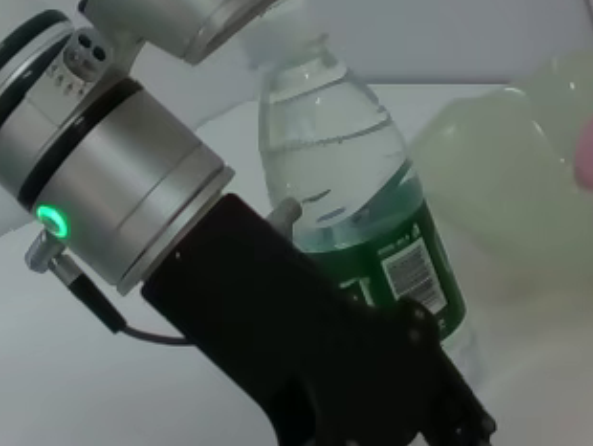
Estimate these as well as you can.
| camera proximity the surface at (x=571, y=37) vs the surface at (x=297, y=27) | surface at (x=297, y=27) |
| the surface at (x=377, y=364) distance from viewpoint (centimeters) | 37.4 |
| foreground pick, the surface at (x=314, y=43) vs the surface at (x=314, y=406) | surface at (x=314, y=406) |
